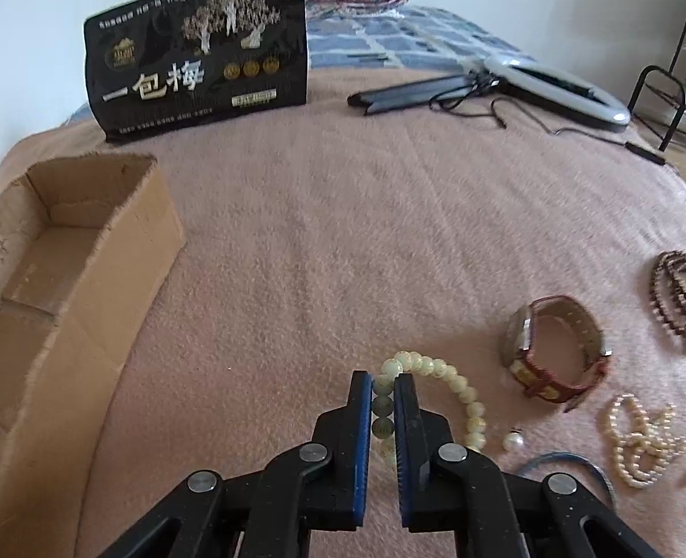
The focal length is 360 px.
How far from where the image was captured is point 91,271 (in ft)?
0.402

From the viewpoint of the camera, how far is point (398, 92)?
0.332 m

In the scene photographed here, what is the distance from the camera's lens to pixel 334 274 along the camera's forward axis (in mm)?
196

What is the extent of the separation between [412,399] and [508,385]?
81 millimetres

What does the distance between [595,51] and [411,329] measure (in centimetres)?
201.2

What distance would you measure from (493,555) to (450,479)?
2.5 cm

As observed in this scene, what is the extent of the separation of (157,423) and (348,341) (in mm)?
102

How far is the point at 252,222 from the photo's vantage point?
0.225 meters

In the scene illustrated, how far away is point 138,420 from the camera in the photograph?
0.464 ft

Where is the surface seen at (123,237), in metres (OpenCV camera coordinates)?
(-0.103, -0.020, 0.144)

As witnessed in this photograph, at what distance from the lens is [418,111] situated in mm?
337

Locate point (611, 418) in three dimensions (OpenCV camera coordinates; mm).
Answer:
(135, 71, 133)

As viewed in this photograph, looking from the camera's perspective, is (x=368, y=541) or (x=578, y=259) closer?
(x=368, y=541)

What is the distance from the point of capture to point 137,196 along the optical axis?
0.150 metres

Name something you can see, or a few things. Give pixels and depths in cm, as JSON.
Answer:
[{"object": "black pouch", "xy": [197, 56], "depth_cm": 28.0}]

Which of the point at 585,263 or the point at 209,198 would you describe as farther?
the point at 209,198

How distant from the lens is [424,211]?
0.230 metres

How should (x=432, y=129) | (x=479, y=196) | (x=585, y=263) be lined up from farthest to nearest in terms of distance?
(x=432, y=129) > (x=479, y=196) > (x=585, y=263)
